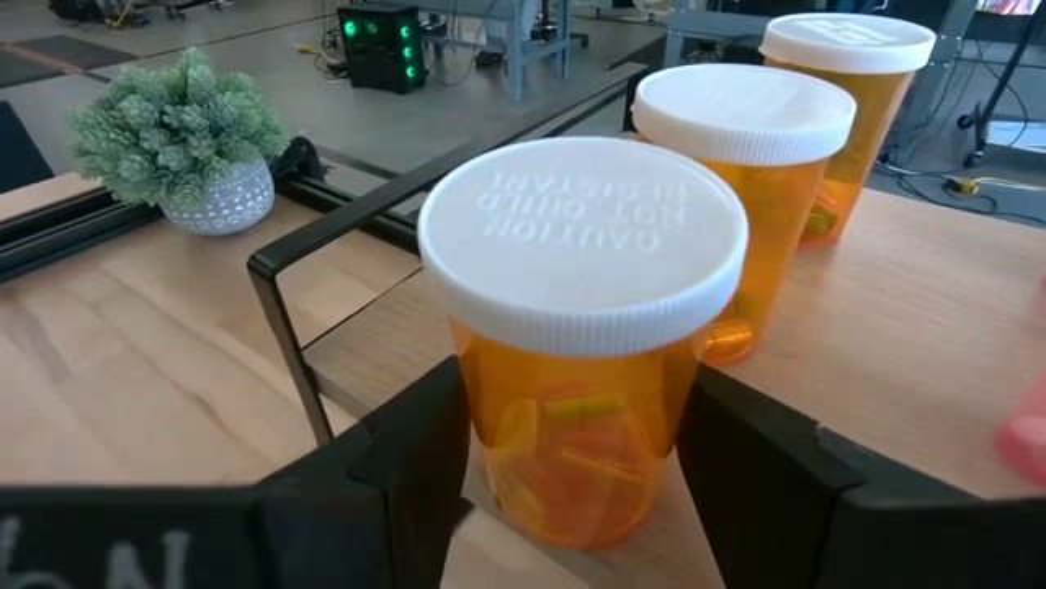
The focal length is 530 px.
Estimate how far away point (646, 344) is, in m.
0.067
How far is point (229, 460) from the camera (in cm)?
28.7
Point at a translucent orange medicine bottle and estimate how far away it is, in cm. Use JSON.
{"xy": [582, 229], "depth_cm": 7.4}
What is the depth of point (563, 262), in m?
0.069
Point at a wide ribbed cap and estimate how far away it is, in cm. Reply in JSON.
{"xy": [847, 43], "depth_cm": 15.3}
